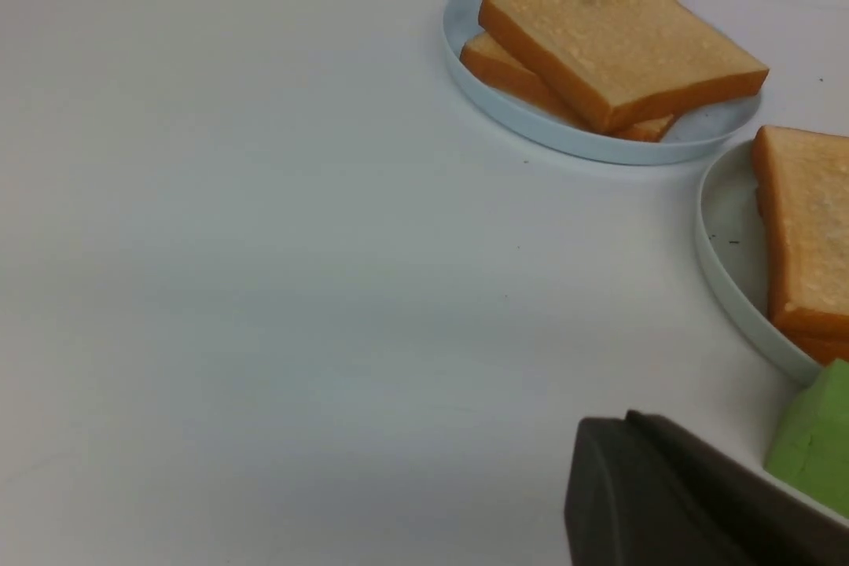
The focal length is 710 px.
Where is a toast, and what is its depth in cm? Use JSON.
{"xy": [637, 64], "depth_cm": 37.1}
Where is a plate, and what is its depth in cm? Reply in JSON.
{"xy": [728, 221], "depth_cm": 34.6}
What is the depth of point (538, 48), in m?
0.37
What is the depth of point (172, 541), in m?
0.21
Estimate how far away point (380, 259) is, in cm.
30.5
